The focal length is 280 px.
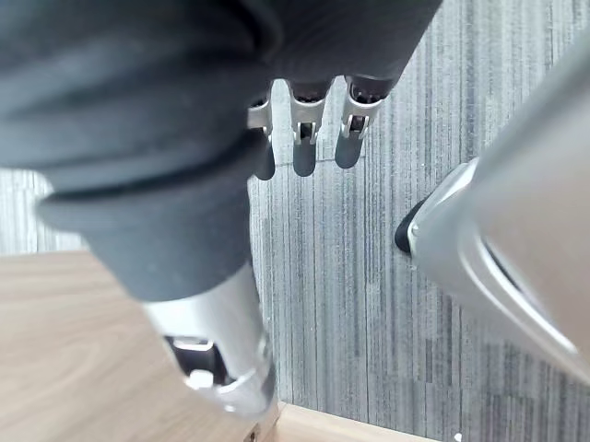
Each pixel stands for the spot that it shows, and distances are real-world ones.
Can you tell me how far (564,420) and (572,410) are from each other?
24mm

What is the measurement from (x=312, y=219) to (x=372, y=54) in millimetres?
584

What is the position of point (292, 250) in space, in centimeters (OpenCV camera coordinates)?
(1.4, 4.3, 66.8)

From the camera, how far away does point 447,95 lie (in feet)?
1.753

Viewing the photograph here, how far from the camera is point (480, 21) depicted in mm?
509

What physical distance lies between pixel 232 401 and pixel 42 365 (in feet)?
1.009

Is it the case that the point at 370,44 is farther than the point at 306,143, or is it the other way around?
the point at 306,143

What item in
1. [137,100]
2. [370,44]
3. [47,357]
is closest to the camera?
[137,100]

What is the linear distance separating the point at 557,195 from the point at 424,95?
0.545 metres

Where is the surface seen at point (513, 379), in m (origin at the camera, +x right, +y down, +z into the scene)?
(0.413, 0.270, 0.502)

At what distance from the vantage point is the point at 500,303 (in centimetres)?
15.6

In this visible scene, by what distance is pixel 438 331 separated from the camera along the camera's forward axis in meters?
0.550

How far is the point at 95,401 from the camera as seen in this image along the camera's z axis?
1.049 ft

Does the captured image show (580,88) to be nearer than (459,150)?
Yes

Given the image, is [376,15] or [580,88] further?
[580,88]

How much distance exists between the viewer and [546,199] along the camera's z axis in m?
0.104

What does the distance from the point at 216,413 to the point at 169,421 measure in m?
0.102

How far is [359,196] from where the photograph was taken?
60.3 centimetres

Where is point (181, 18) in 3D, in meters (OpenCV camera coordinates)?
(-0.013, -0.027, 0.035)

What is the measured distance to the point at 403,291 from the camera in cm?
57.4

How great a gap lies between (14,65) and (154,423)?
0.463 meters

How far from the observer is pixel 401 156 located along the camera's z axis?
568 millimetres

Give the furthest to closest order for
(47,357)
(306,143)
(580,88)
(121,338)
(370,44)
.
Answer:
1. (121,338)
2. (47,357)
3. (306,143)
4. (580,88)
5. (370,44)
